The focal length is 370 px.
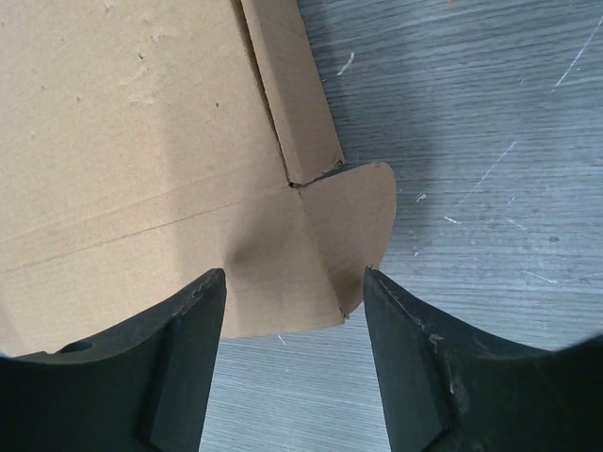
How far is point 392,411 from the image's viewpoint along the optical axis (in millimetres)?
105

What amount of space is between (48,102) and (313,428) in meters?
0.24

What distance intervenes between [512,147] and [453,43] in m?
0.05

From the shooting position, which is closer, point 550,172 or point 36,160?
point 550,172

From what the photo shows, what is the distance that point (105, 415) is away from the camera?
0.198 ft

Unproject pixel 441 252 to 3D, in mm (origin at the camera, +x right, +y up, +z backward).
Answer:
(72, -11, -182)

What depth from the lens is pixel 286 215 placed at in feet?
0.45

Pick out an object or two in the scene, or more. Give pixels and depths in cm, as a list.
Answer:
- narrow strip (297, 104): 14.3 cm

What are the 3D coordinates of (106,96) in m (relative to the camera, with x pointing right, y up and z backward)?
(-0.079, 0.056, -0.153)

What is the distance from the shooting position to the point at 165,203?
154mm

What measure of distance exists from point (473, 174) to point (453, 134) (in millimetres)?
21

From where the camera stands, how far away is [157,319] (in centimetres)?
9.2

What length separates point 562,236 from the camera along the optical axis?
162mm

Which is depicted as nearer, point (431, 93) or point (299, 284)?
point (299, 284)

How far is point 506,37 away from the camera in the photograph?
0.15m

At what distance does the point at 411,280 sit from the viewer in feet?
0.63

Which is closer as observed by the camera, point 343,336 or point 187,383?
point 187,383

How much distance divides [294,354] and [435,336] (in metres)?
0.17
